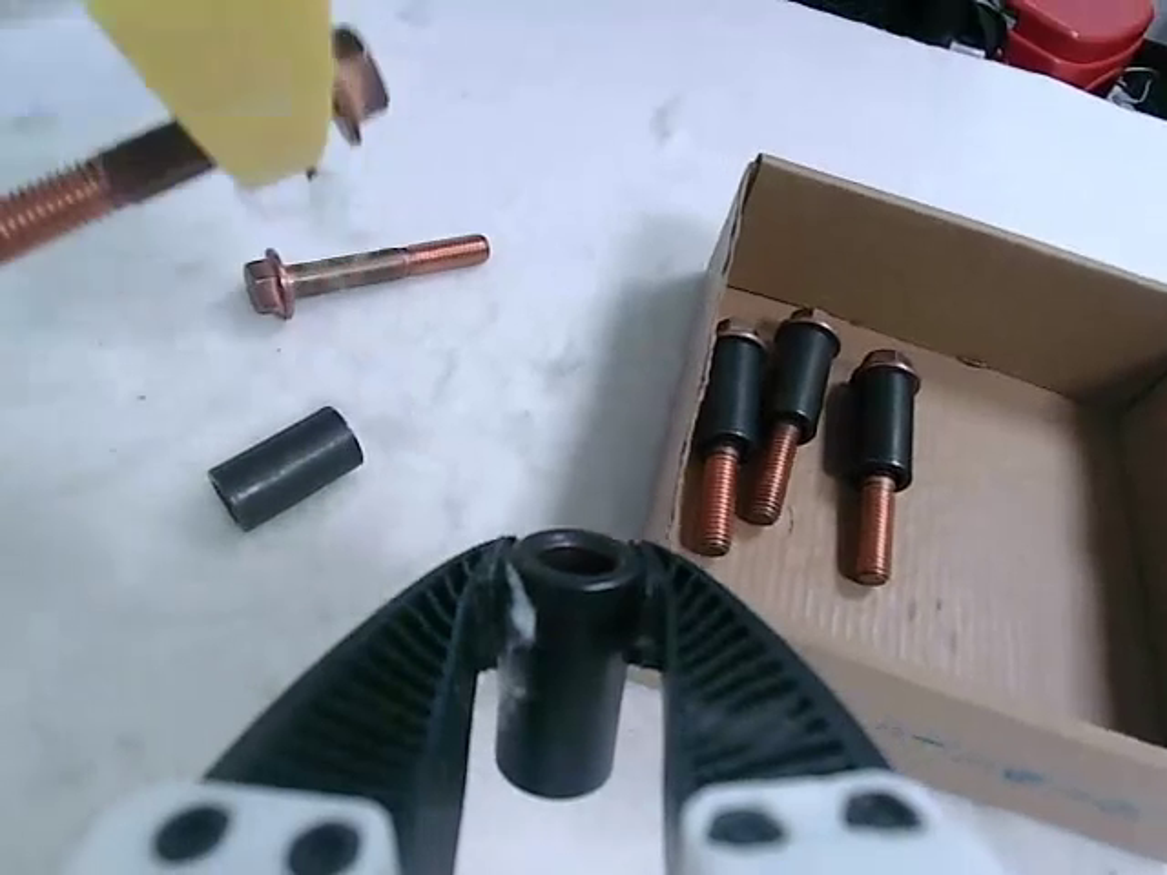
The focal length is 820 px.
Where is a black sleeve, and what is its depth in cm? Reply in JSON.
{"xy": [562, 684], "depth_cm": 11.8}
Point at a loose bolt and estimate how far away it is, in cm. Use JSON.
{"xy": [367, 268], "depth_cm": 24.4}
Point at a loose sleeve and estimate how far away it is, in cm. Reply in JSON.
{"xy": [285, 467], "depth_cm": 19.7}
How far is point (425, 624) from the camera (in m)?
0.107
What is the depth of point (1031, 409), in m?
0.272
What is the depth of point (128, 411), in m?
0.216
